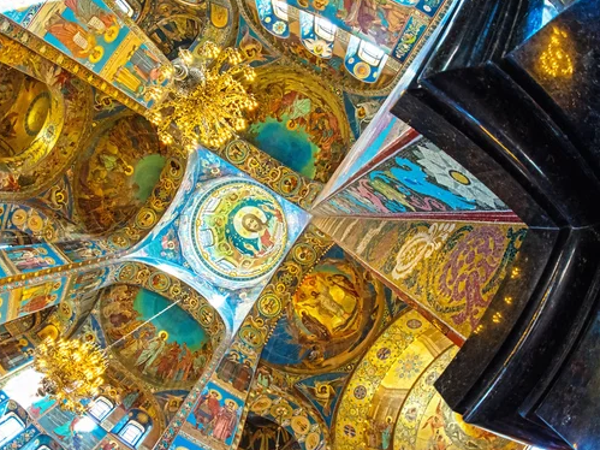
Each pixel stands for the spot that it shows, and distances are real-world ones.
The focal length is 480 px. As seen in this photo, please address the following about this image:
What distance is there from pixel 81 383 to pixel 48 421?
110 inches

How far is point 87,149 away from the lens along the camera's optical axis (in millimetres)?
10912

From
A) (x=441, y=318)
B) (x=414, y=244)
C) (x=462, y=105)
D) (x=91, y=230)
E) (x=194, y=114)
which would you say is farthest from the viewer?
(x=91, y=230)

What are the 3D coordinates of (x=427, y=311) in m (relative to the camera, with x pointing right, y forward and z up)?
(1.22, 4.61, -0.83)

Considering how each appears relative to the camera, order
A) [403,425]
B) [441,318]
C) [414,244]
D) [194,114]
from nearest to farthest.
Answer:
[441,318], [414,244], [194,114], [403,425]

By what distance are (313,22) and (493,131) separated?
300 inches

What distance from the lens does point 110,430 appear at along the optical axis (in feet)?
35.1

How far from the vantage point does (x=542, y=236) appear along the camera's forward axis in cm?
224

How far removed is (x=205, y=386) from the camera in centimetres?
981

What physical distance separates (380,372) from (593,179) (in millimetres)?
9074

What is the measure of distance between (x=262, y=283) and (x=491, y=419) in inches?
378

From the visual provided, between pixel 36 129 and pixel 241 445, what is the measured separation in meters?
8.63

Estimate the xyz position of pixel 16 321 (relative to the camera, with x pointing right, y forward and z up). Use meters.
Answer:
(-6.36, 10.51, -2.17)

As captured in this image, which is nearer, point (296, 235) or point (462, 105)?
point (462, 105)

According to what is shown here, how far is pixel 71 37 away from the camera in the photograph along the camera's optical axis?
7.93 metres

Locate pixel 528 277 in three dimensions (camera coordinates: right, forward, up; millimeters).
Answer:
(1056, 2233, -242)

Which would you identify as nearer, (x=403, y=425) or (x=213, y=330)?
(x=403, y=425)

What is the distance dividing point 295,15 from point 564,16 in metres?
7.63

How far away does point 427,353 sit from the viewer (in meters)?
9.70

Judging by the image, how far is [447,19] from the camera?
2105 millimetres

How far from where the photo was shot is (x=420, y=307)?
4755 mm

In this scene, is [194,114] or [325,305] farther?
[325,305]

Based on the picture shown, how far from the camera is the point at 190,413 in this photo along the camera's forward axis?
9.34 m
